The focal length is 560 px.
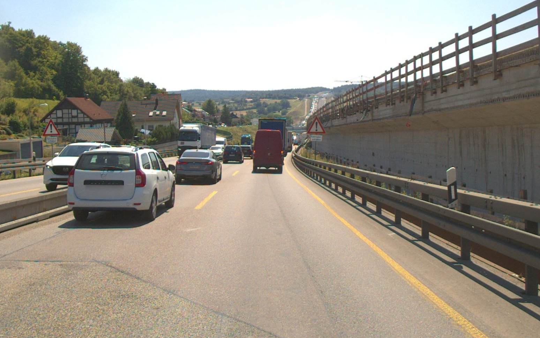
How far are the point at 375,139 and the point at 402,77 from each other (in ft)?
39.6

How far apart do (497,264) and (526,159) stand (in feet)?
29.7

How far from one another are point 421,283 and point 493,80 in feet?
36.3

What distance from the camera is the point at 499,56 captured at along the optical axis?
608 inches

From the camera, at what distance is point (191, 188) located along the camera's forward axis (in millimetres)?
21206

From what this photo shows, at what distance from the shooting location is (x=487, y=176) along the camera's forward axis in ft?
63.0

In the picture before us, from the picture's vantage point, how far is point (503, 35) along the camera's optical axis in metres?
15.1

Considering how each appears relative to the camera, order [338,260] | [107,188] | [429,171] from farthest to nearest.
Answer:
1. [429,171]
2. [107,188]
3. [338,260]

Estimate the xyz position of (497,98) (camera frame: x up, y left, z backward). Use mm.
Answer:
(1879, -6387, -15812)

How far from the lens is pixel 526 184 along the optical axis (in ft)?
54.1

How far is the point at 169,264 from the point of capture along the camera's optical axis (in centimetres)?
752

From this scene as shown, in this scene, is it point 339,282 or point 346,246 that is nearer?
point 339,282

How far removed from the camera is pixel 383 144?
34395 millimetres

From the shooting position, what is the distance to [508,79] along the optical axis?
1514cm

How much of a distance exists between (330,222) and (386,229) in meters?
1.43

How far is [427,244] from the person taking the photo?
9.45m

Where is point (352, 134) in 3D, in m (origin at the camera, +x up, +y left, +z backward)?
(2.72, -6.81, -46.52)

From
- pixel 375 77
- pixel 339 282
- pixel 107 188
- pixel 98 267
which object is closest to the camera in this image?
pixel 339 282

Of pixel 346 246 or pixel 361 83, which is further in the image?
pixel 361 83

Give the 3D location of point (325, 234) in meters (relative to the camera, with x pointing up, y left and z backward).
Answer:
(-1.13, -1.03, -10.42)

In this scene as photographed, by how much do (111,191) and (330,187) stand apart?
1397 centimetres

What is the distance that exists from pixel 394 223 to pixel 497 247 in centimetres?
579

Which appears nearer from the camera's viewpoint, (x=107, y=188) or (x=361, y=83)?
(x=107, y=188)
